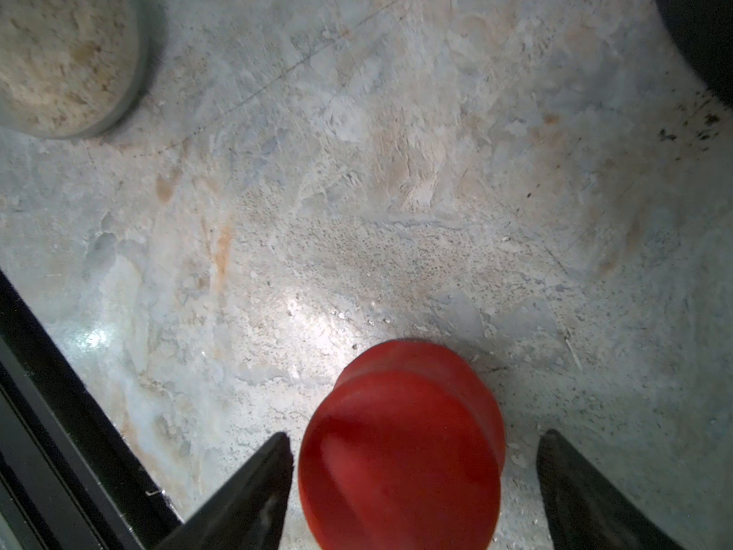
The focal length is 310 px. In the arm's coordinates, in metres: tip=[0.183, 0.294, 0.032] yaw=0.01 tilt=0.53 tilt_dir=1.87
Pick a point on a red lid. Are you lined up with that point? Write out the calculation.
Red lid: at (402, 447)
Spot straight below the gripper: (409, 447)
Error right in the image ≈ 0.001 m
Error up in the image ≈ 0.006 m
Image right, in the arm's axes = (cos(yaw), sin(yaw)) = (cos(0.01), sin(0.01)) = (1.000, 0.010)
Image up, in the arm's axes = (-sin(yaw), cos(yaw)) = (-0.010, 1.000)
Move = error right × image right + error up × image up = 0.001 × (1.000, 0.010) + 0.006 × (-0.010, 1.000) = (0.001, 0.006) m
Target = tip + move = (0.183, 0.294) + (0.001, 0.006) = (0.184, 0.300) m
Distance to move = √(0.001² + 0.006²) = 0.006 m
Lined up (within 0.02 m)? 0.006 < 0.02, so yes
